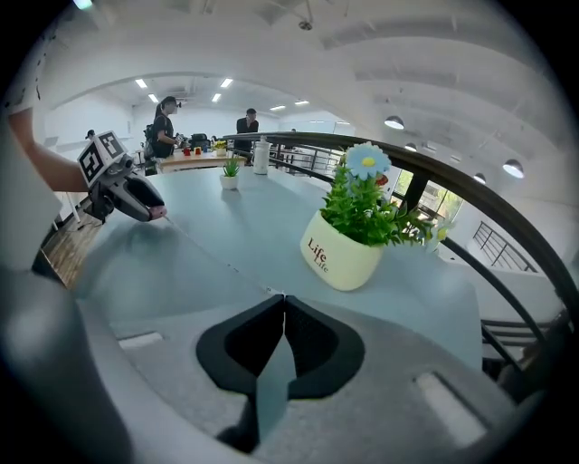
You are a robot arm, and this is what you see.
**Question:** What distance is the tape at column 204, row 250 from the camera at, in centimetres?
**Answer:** about 20.3 cm

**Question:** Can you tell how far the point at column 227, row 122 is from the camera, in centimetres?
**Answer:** about 405.2 cm

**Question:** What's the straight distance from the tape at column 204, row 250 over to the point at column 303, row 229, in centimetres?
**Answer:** about 19.9 cm

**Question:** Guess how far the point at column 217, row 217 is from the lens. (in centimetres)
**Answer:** about 28.8 cm

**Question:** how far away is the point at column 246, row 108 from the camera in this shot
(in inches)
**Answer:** about 158.1 in

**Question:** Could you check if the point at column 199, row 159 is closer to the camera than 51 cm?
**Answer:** nope

